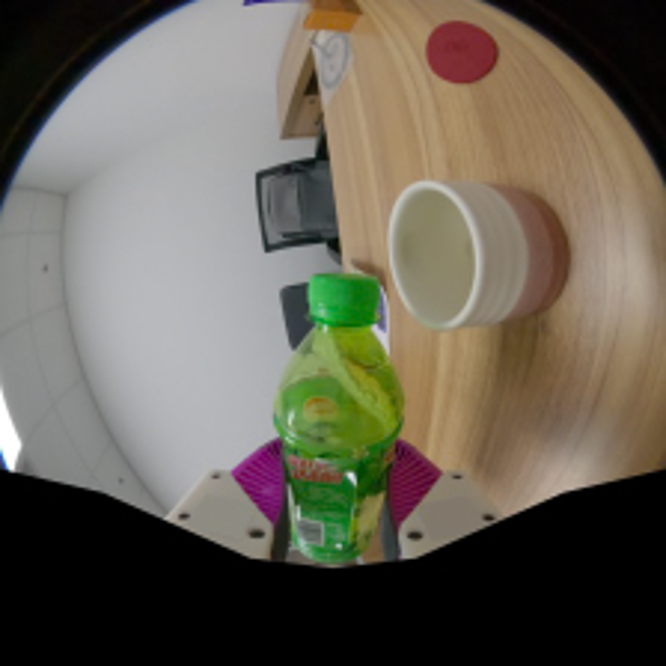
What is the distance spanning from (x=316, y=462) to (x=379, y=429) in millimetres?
27

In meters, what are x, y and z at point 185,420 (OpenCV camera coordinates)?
(-1.115, 0.668, 1.632)

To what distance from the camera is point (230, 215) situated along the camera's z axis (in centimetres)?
136.0

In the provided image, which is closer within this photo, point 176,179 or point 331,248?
point 331,248

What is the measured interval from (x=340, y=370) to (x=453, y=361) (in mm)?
174

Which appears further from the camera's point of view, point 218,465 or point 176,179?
point 218,465

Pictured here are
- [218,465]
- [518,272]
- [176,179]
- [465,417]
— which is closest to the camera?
[518,272]

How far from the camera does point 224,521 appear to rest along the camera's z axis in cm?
6.2

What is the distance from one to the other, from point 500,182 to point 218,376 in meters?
1.78

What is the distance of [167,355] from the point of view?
1.48m

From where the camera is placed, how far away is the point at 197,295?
143.8cm

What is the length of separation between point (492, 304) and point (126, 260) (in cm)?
187.3

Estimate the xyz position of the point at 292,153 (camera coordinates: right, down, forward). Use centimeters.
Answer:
(-26.3, -112.1, 133.4)

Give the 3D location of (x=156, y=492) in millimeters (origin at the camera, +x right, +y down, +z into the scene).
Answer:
(-1801, 1619, 1721)

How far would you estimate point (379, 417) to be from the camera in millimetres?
94

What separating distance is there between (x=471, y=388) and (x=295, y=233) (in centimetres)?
98.8

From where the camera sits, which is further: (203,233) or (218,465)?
(218,465)

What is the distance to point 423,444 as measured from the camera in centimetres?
30.8

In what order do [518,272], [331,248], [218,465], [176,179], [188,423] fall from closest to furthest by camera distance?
[518,272] < [331,248] < [176,179] < [188,423] < [218,465]

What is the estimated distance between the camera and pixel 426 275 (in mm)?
133

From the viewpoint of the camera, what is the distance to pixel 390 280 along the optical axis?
0.32 m

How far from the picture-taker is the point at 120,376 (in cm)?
139.1

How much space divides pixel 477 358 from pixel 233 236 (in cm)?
153.1
